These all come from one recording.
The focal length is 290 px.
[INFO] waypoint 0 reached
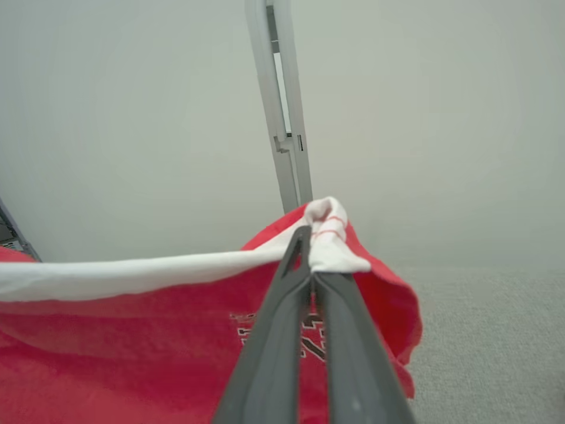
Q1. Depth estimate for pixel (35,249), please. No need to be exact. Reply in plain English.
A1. It's roughly 108 cm from the lens.

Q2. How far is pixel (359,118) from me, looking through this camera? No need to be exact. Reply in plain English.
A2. The camera is 58 cm from pixel (359,118).

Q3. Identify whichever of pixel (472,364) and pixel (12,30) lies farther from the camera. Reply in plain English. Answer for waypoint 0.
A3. My answer is pixel (12,30).

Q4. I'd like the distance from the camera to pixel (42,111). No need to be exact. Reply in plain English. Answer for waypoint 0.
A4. It's roughly 79 cm from the lens.

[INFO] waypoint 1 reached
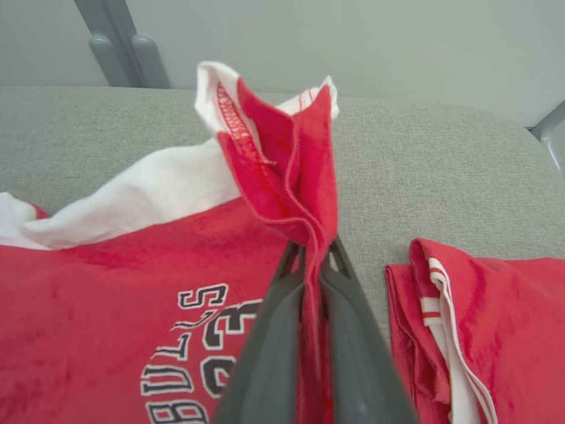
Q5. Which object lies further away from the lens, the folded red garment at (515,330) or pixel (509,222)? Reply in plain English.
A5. That would be pixel (509,222).

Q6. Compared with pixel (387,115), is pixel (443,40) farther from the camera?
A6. yep

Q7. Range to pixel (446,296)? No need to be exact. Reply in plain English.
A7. That's 17 cm.

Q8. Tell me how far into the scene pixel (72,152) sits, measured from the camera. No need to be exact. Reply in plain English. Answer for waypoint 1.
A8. Its depth is about 24 cm.

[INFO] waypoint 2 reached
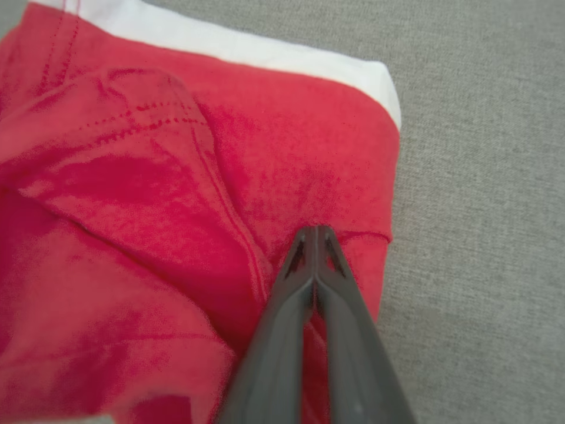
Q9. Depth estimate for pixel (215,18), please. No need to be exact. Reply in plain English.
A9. About 17 cm from the camera.

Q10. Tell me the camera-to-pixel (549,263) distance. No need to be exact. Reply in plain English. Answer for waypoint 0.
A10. The depth is 60 cm.

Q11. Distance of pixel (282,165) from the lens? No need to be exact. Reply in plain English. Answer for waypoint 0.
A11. Approximately 67 cm.

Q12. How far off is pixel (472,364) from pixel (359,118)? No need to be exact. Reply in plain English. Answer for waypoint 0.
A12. Estimated: 46 cm.

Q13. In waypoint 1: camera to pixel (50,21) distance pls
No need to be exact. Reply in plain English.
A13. It's about 47 cm away.

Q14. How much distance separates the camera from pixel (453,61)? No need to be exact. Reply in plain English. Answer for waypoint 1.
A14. 54 cm or so.

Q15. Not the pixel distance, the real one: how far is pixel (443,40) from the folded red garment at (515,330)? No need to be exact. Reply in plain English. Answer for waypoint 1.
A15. roughly 53 cm

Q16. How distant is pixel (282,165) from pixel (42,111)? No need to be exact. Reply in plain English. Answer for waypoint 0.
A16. Around 66 cm, point to point.

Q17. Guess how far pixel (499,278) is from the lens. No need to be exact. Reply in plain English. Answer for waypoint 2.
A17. 12 cm or so.

